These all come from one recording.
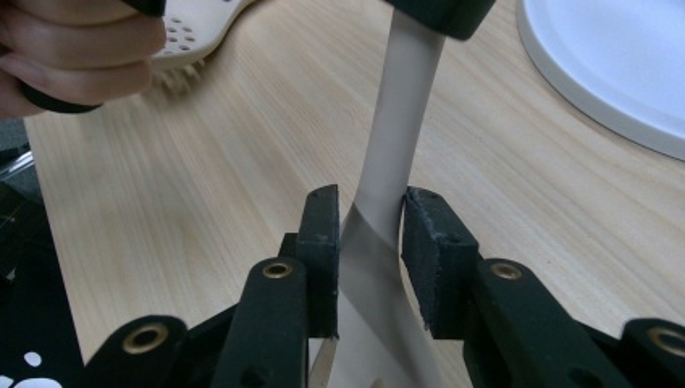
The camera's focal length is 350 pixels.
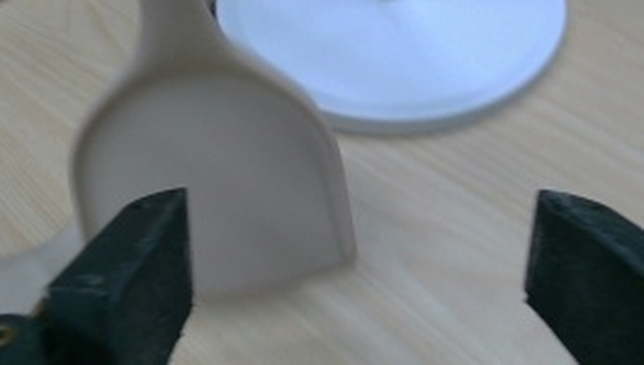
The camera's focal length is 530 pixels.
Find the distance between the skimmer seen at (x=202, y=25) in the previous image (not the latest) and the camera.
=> 0.246 m
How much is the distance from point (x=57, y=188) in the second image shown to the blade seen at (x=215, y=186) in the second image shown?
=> 0.115 m
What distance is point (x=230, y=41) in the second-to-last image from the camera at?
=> 0.245 m
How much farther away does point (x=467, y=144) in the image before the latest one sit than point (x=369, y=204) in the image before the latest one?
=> 0.077 m
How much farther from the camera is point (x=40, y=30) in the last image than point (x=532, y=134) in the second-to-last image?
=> 0.154 m
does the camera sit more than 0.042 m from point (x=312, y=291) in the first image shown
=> yes
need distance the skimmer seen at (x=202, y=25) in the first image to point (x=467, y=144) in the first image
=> 0.199 m
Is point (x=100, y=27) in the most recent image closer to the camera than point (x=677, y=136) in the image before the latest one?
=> no
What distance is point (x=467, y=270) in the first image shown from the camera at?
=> 0.075 m
